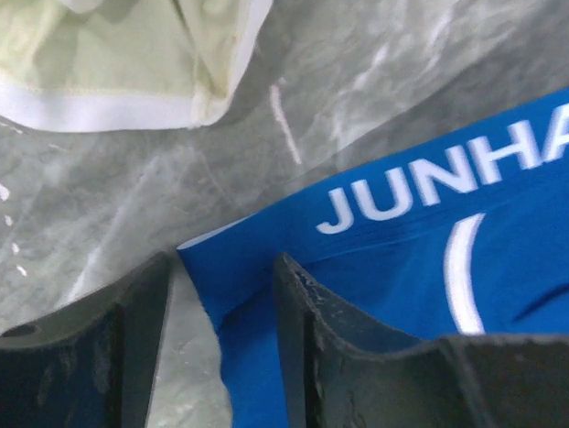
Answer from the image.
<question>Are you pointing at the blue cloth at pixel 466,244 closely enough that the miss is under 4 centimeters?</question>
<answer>no</answer>
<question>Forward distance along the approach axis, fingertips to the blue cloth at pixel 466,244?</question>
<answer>Still 0.01 meters.</answer>
